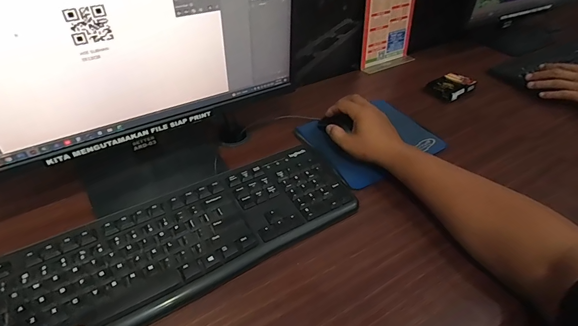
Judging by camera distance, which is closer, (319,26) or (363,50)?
(319,26)

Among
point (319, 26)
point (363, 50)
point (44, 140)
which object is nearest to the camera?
point (44, 140)

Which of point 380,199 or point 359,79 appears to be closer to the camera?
point 380,199

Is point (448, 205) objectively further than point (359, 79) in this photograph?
No

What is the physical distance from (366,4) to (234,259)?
23.27 inches

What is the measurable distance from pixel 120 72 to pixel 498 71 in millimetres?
848

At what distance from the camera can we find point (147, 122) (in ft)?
1.507

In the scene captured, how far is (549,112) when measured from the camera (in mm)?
698

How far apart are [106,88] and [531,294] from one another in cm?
53.4

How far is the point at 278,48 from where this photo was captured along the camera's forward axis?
51.3cm

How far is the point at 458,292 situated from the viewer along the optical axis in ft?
1.297

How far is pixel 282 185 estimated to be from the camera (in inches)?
18.94

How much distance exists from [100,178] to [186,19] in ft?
0.840

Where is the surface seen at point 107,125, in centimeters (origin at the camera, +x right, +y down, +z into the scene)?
(-23.2, -4.7, 43.4)

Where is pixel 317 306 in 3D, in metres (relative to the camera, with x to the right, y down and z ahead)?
(0.031, 0.154, 0.366)

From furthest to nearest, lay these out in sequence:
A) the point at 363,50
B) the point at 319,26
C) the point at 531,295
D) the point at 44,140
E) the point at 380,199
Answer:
the point at 363,50, the point at 319,26, the point at 380,199, the point at 44,140, the point at 531,295

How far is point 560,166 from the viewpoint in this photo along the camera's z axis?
566mm

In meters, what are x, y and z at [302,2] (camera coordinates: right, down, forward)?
(0.026, -0.303, 0.643)

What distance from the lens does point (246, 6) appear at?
449 millimetres

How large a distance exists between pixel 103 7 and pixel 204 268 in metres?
0.303

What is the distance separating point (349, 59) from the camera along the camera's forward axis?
0.799m

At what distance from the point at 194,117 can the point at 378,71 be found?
0.459 metres

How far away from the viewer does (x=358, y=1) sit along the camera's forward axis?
2.322 ft
